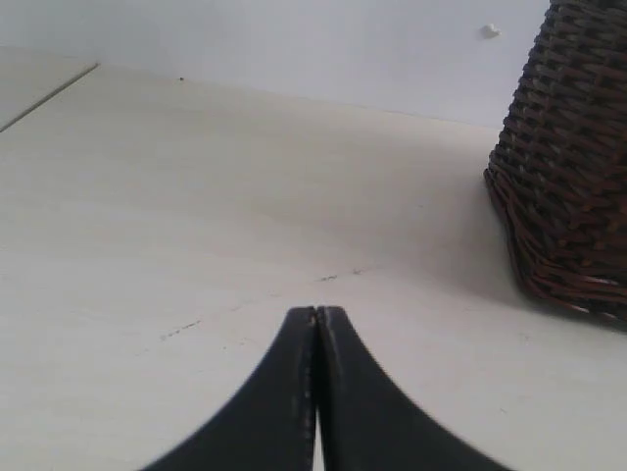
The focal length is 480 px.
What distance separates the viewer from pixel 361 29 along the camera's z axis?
23.46 inches

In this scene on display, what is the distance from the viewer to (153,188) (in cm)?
44.6

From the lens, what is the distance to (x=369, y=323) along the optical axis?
0.343 meters

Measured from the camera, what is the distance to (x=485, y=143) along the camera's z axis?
60.1cm

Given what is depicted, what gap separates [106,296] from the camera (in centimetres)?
33.6

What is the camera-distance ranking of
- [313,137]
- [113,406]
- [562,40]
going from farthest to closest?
[313,137] → [562,40] → [113,406]

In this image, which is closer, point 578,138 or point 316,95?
point 578,138

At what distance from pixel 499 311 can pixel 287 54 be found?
418 millimetres

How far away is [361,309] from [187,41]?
45.0cm

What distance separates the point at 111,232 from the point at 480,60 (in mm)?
472

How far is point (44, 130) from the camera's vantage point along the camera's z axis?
0.505 meters

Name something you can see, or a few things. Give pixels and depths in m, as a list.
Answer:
- basket (573, 167): 0.364 m

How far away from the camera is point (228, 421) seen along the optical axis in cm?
7.0

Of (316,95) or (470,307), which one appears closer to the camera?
(470,307)

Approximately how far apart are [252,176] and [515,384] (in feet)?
0.966

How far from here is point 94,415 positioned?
267mm

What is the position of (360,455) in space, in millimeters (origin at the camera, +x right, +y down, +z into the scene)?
(6, 30, 60)

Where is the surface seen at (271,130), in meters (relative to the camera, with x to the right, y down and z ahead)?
(-0.047, -0.099, 0.569)
